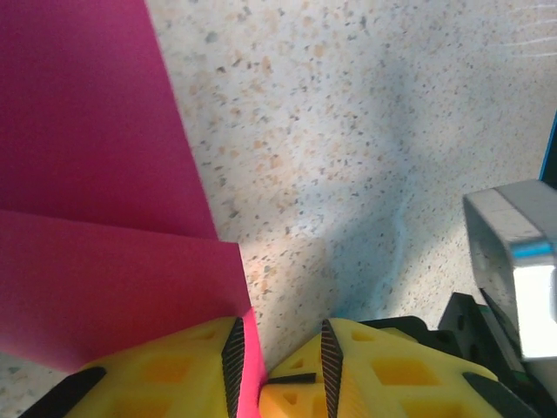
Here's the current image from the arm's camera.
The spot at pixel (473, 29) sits 19.1 centimeters from the camera.
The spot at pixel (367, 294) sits 18.2 centimeters from the camera.
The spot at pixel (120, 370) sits 6.2 centimeters from the camera.
